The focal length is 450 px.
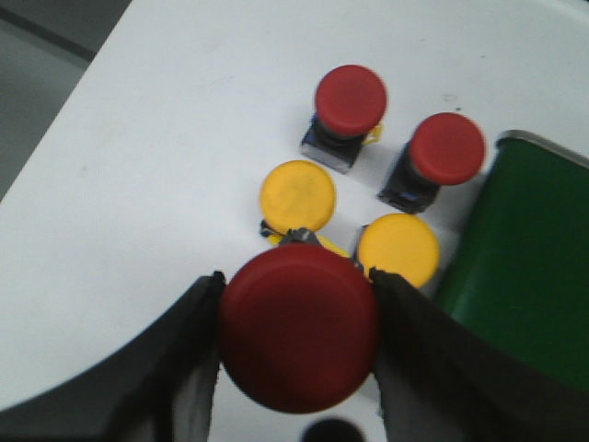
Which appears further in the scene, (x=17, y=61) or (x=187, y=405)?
(x=17, y=61)

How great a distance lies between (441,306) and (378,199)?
0.095 meters

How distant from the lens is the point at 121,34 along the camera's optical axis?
317 mm

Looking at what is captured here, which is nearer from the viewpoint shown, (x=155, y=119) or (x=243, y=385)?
(x=243, y=385)

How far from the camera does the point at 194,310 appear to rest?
10.0cm

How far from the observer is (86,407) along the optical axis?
0.202 feet

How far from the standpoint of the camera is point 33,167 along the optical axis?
0.966ft

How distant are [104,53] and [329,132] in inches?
6.92

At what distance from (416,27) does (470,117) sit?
0.077 metres

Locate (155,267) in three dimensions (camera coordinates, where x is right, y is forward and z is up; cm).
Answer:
(-8.8, 28.4, -4.2)

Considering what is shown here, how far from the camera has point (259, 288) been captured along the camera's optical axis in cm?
10.6

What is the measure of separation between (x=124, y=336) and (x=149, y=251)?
0.171 ft

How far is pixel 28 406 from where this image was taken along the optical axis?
0.063 m

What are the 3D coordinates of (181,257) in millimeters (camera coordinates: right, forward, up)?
(-72, 286, -36)

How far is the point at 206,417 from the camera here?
0.346ft

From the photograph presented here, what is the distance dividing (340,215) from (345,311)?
0.191 metres

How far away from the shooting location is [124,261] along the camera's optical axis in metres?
0.284

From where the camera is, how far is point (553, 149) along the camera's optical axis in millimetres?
234

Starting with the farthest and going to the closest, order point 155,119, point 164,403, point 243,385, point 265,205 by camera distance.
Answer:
point 155,119
point 265,205
point 243,385
point 164,403

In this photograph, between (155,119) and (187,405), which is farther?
(155,119)

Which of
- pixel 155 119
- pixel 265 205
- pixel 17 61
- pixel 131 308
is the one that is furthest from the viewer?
pixel 17 61

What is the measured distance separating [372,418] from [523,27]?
11.33 inches

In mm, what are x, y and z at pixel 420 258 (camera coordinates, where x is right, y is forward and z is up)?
(59, 214, -27)
